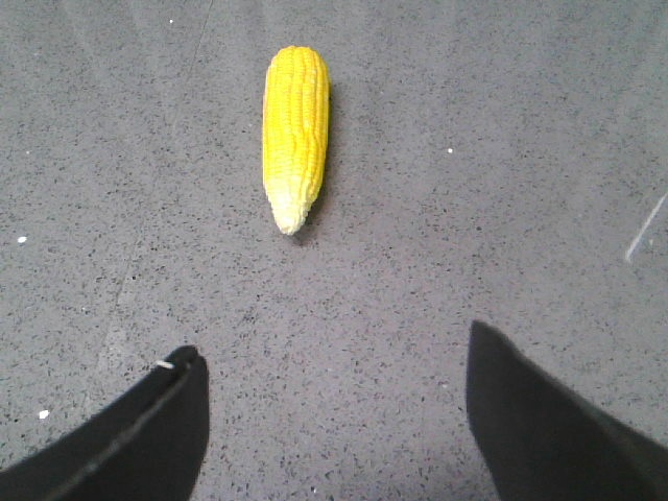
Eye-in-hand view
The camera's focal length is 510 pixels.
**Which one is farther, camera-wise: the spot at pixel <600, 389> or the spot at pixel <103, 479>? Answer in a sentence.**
The farther one is the spot at pixel <600, 389>.

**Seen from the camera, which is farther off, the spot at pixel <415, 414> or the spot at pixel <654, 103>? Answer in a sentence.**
The spot at pixel <654, 103> sits farther back.

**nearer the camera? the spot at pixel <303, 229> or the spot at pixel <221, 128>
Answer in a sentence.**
The spot at pixel <303, 229> is closer.

